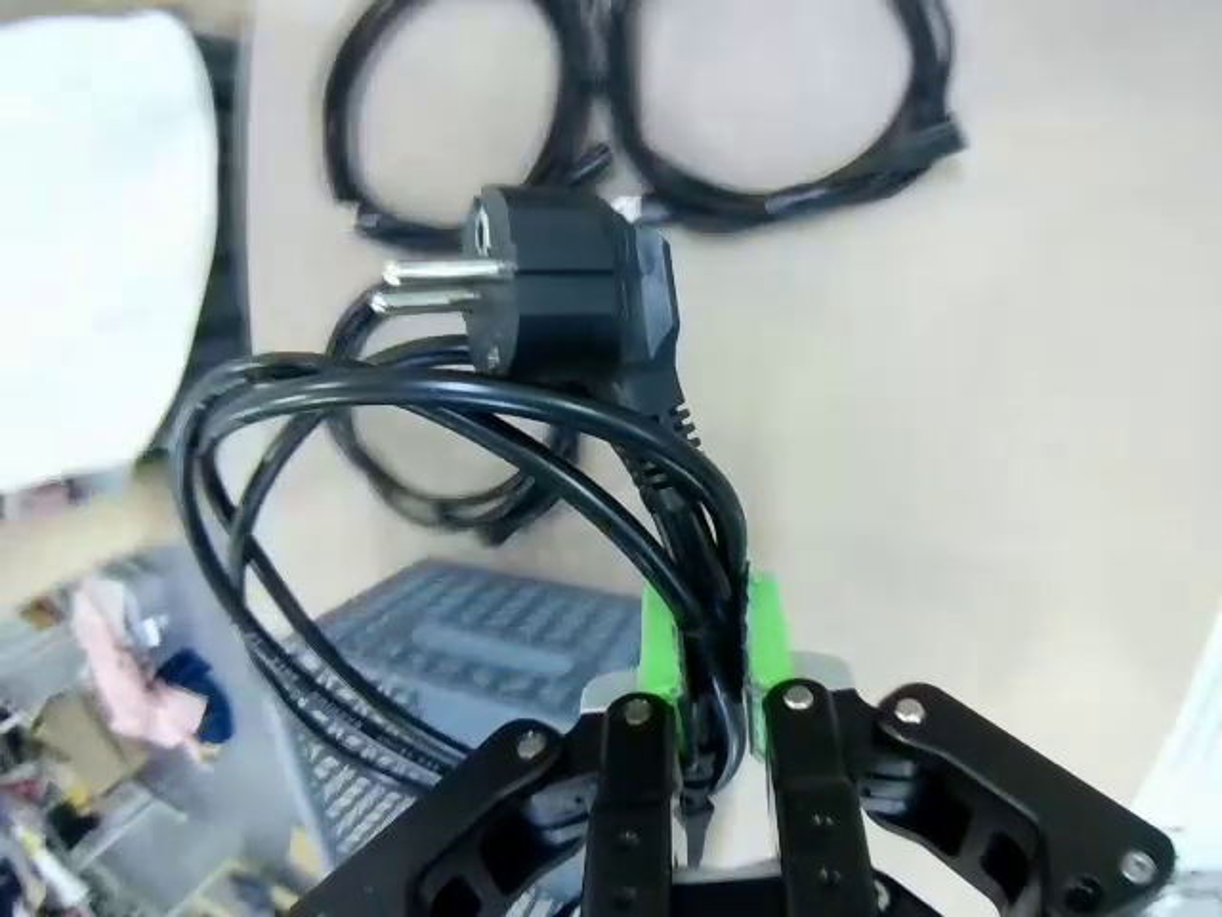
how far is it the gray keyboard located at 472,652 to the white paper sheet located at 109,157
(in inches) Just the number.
14.5

